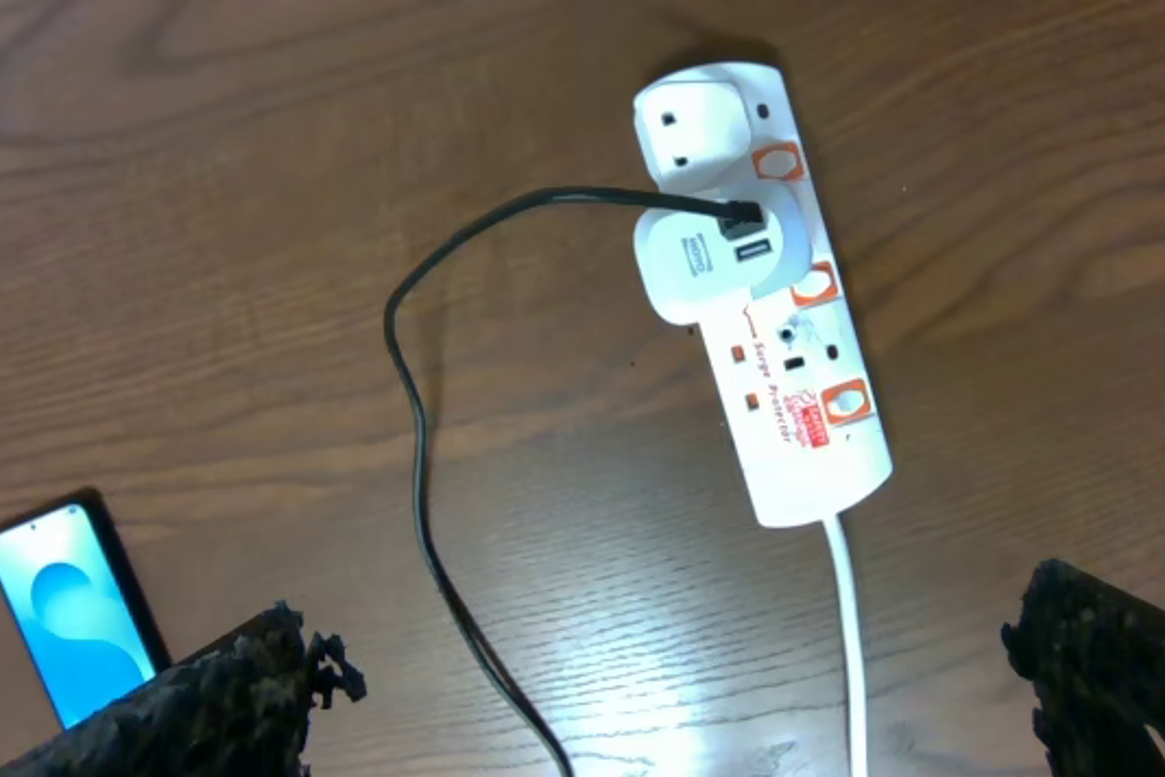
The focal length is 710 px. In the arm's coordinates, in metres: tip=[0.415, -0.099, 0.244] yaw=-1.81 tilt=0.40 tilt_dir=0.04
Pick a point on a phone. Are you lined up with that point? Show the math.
Phone: at (64, 575)
Spot straight below the gripper: (700, 437)
Offset right in the picture ≈ -0.349 m
Offset up in the picture ≈ -0.083 m
Picture right, in the arm's axes = (cos(yaw), sin(yaw)) = (cos(-1.81), sin(-1.81)) = (-0.237, -0.972)
Picture up, in the arm's axes = (-sin(yaw), cos(yaw)) = (0.972, -0.237)
Move = offset right × picture right + offset up × picture up = -0.349 × (-0.237, -0.972) + (-0.083) × (0.972, -0.237) = (0.002, 0.359) m
Goal = tip + move = (0.415, -0.099) + (0.002, 0.359) = (0.417, 0.260) m
Length of the move = √(0.002² + 0.359²) = 0.359 m
Lined up (within 0.02 m)? 0.359 ≥ 0.02, so no
